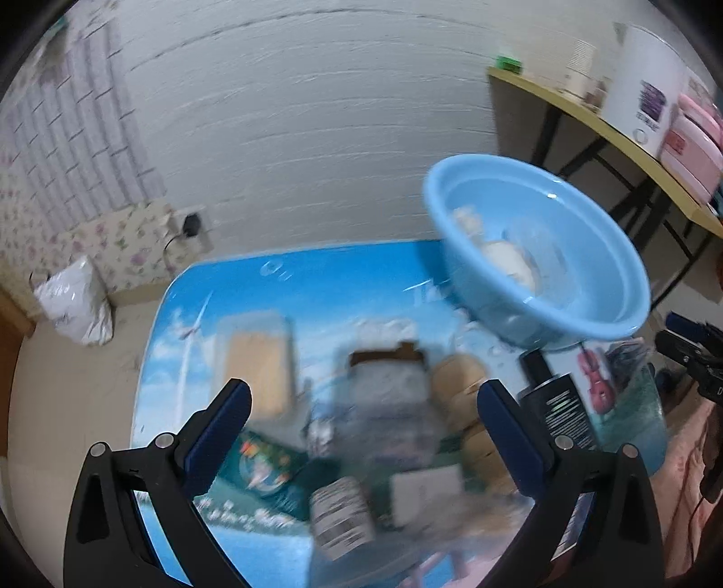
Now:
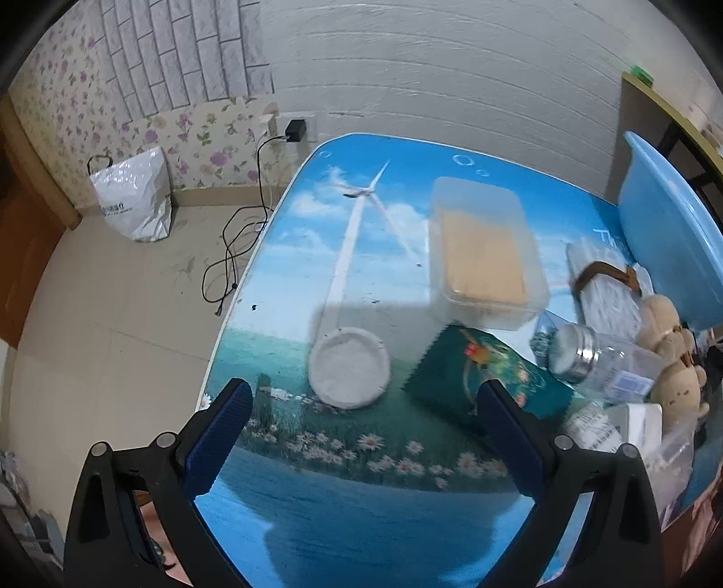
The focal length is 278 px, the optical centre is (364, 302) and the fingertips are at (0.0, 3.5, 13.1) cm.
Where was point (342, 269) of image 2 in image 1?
[179, 398]
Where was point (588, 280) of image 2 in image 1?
[354, 369]
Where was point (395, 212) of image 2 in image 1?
[209, 345]
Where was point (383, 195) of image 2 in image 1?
[205, 329]
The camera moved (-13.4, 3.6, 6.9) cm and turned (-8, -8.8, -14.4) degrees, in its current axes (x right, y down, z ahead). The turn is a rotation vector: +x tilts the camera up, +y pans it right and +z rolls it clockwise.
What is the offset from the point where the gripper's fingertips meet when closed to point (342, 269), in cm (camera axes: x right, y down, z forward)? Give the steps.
Match in image 1: (179, 398)
Lens distortion: too large to triangulate
Depth ~ 16.4 cm
Right of the camera = (x - centre x) * depth / focal length = (342 - 364) * 16.4 / 278 = -1.3 cm
Down from the camera = (y - centre y) * depth / focal length = (269 - 302) * 16.4 / 278 = -1.9 cm
From the fingertips = (right, down, depth) - fingertips = (-1.3, -1.9, 16.4) - (0.0, 3.5, 13.1) = (-1.3, -5.4, 3.3) cm
Would closing now pinch that exact spot? no
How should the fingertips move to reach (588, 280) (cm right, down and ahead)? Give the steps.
Match in image 1: (354, 369)
Lens distortion: too large to triangulate
Depth ~ 13.6 cm
Right of the camera ~ 14.5 cm
Down from the camera ~ -1.4 cm
From the fingertips = (right, down, depth) - fingertips = (14.5, -1.4, 13.6) - (0.0, 3.5, 13.1) = (14.5, -4.9, 0.5) cm
Would closing now pinch that exact spot? no
